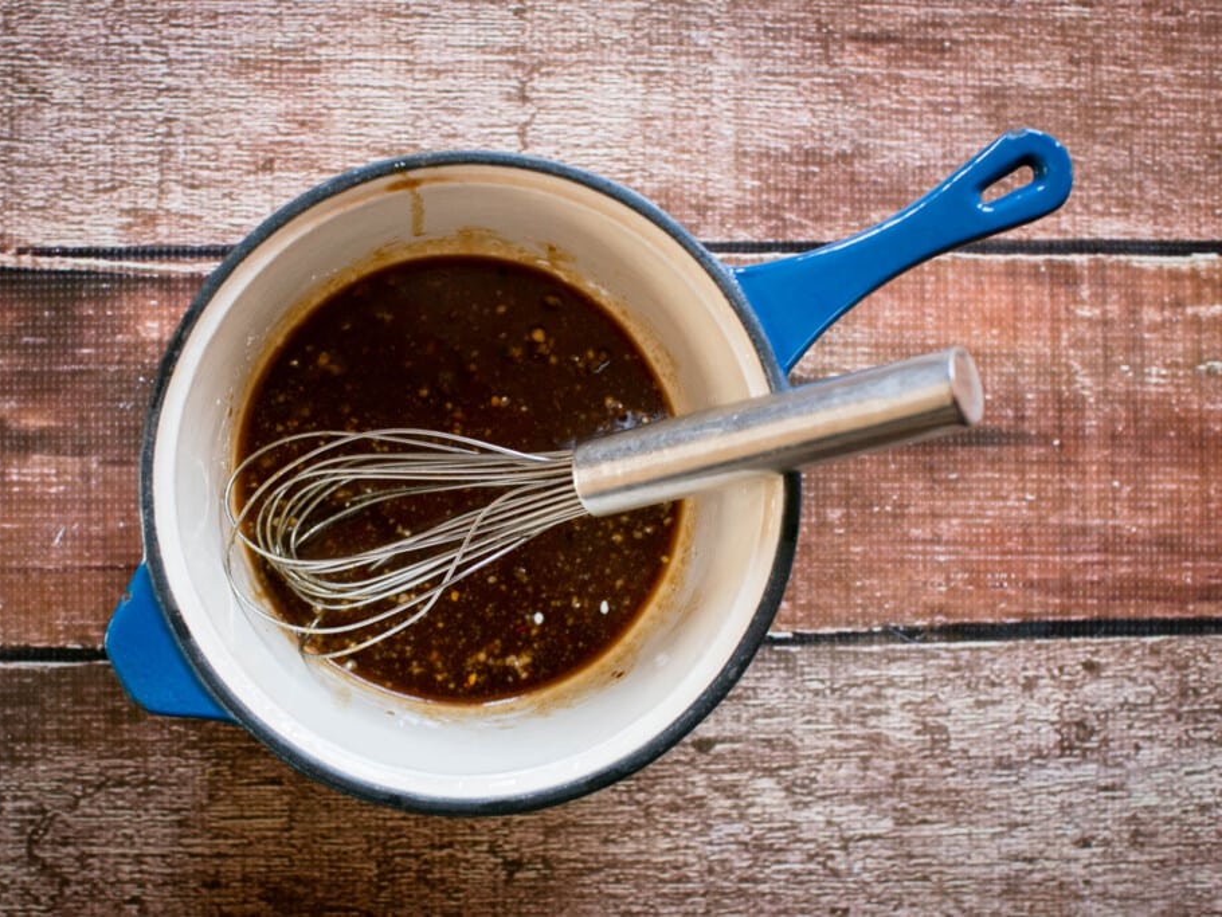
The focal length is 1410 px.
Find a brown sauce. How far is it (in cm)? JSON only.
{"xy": [493, 396], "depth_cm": 42.1}
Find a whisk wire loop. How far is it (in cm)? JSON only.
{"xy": [367, 496], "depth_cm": 41.9}
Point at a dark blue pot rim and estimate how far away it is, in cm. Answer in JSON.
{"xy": [435, 800], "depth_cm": 36.4}
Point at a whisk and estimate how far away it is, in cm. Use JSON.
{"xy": [539, 485], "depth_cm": 41.0}
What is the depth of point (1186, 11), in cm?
46.8
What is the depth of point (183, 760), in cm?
44.8
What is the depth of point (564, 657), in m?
0.427
